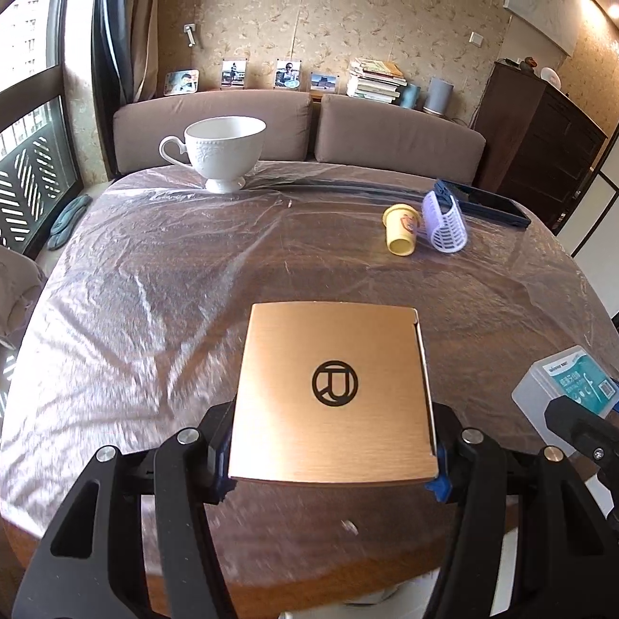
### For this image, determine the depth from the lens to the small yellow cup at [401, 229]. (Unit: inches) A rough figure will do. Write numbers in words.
ten inches

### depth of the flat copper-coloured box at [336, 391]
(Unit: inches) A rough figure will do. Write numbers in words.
three inches

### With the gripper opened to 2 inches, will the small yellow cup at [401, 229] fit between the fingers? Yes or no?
yes

